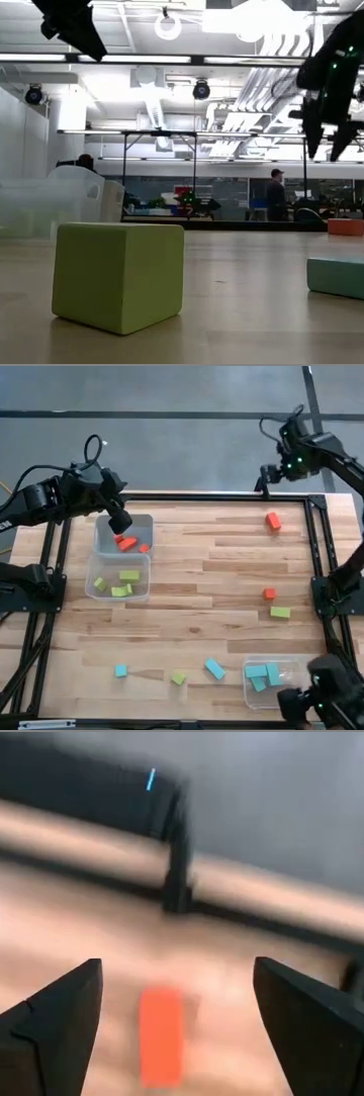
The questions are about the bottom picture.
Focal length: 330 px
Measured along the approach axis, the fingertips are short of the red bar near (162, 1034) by 9.3 cm.
